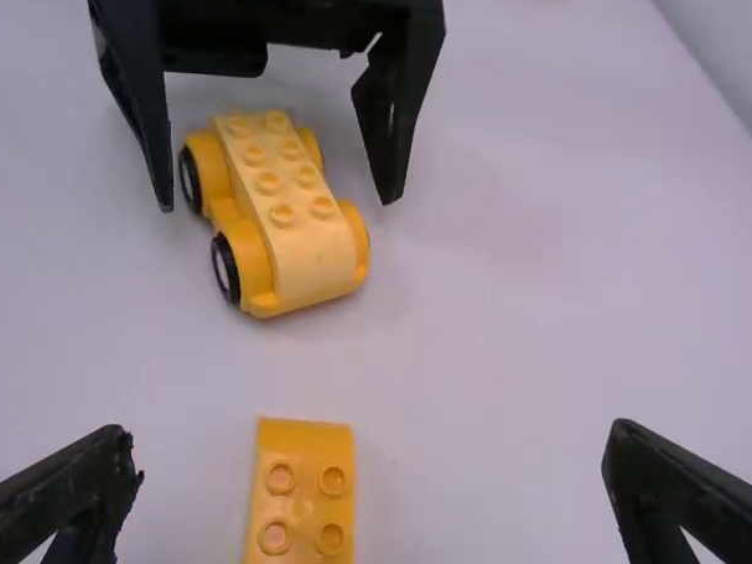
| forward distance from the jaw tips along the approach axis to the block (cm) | 3.3 |
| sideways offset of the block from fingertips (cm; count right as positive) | -2.1 |
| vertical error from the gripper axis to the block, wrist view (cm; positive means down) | 5.1 |
